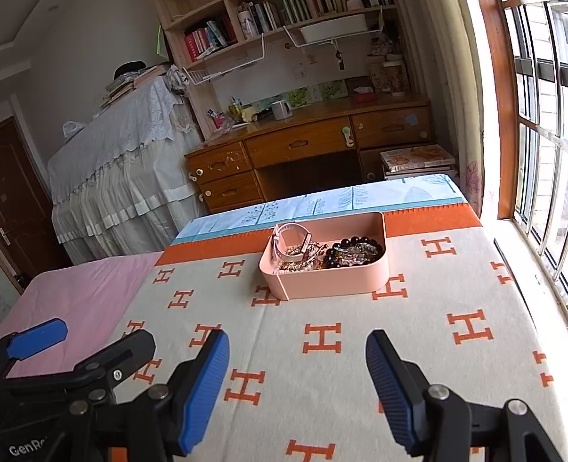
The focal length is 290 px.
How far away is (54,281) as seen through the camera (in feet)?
3.911

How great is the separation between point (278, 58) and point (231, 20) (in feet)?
1.281

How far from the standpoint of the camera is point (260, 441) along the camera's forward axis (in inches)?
9.04

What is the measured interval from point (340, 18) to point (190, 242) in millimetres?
1178

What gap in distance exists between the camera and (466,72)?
541 millimetres

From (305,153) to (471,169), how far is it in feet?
2.416

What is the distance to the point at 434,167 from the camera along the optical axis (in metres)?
0.865

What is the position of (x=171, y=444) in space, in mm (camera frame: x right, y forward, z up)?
(-31, 56, -55)

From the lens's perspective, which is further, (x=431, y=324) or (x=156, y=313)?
(x=156, y=313)

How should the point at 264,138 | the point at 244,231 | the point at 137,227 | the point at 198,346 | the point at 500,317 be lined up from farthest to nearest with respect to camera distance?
the point at 137,227
the point at 264,138
the point at 244,231
the point at 198,346
the point at 500,317

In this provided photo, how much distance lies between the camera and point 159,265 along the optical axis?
2.017 feet

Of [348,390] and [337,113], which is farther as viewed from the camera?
[337,113]

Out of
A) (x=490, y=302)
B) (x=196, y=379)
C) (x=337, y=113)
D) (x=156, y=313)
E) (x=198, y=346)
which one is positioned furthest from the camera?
(x=337, y=113)

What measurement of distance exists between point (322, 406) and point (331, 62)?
1.678 m

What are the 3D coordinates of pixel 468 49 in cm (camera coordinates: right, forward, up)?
(44.2, 49.7, 46.7)

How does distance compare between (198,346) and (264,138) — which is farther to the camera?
(264,138)

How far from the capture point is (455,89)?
62.6 centimetres

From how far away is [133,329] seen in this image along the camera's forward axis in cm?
44.9

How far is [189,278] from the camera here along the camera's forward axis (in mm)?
526

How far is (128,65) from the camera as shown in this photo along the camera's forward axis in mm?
1428

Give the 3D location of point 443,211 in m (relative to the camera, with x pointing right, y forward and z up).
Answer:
(0.277, 0.447, 0.040)

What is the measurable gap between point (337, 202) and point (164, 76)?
1.380 meters

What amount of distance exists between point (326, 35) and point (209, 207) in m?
1.081
